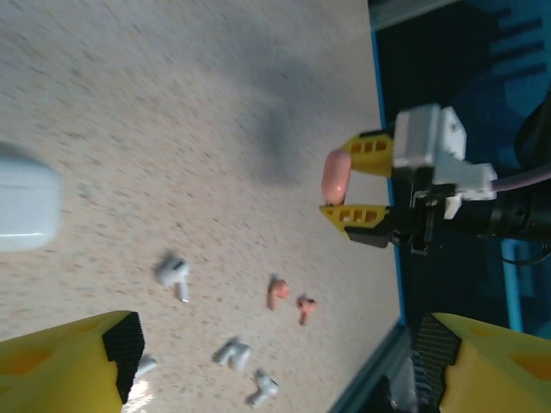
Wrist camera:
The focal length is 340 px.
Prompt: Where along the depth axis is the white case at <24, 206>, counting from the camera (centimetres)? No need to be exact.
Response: Approximately 15 centimetres

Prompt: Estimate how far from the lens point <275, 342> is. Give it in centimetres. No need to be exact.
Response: Approximately 34 centimetres

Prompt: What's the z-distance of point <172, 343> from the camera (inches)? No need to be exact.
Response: Approximately 9 inches

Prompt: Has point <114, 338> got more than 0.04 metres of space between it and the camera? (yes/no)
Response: Yes

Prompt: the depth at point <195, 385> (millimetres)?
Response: Approximately 250 millimetres

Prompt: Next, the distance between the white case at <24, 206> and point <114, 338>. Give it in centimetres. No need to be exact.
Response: Approximately 11 centimetres

